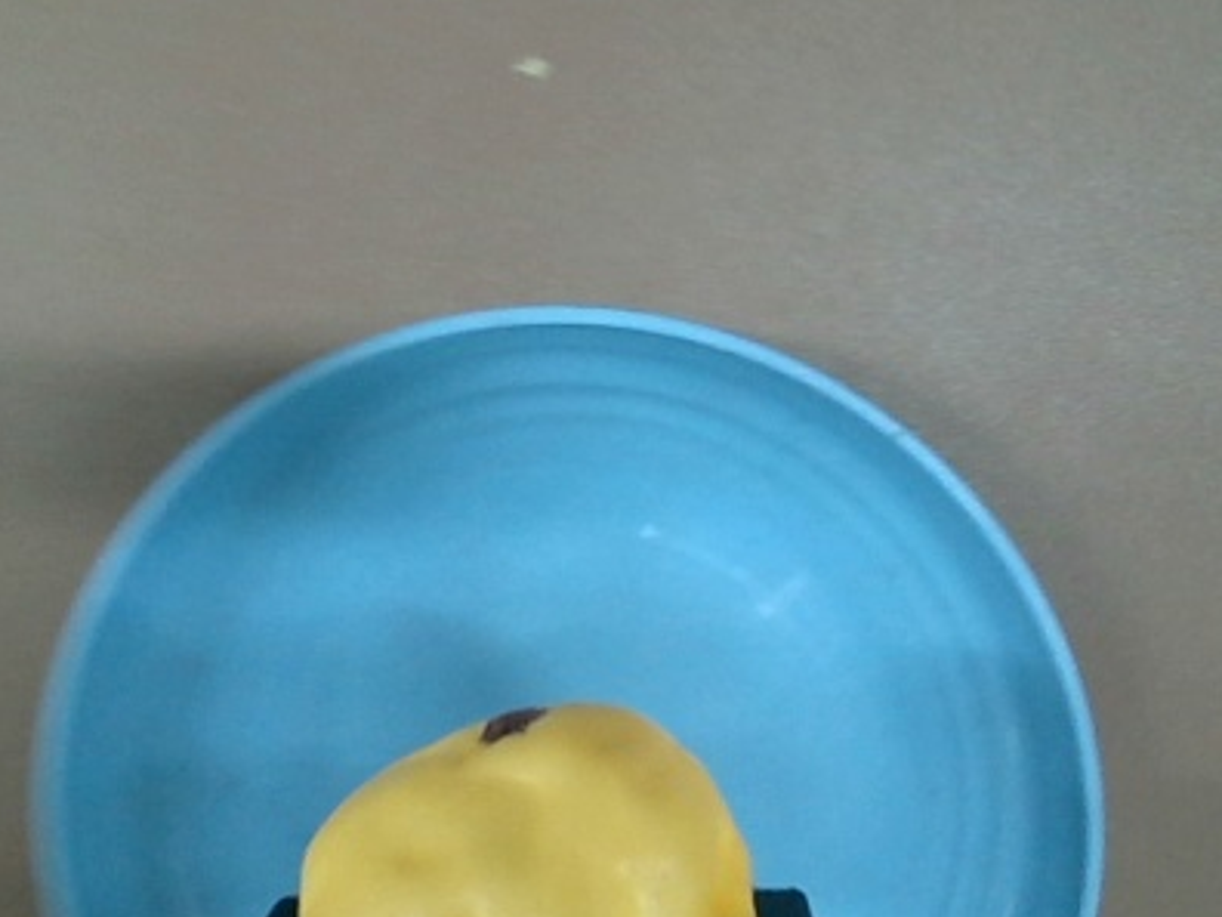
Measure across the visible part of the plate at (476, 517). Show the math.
Real span ≈ 18.6 cm
Opposite edges: (57, 653), (1086, 716)
Span in pixels = √((1086 − 57)² + (716 − 653)²) = 1031 px
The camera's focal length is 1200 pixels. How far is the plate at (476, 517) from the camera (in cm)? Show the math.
Depth = focal length × real span ÷ span in pixels = 1200 × 18.6 ÷ 1031 = 21.6 cm
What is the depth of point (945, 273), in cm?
22.4
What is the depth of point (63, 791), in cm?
22.5
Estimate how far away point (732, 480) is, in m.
0.222
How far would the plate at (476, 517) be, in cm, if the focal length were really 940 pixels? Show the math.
Depth = focal length × real span ÷ span in pixels = 940 × 18.6 ÷ 1031 = 17.0 cm
